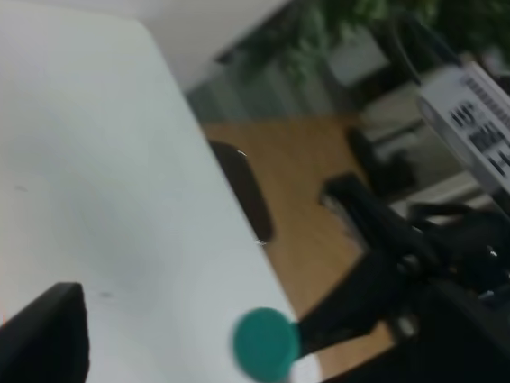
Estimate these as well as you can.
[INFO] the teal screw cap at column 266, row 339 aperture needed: 0.023m.
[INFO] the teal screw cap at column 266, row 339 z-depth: 0.193m.
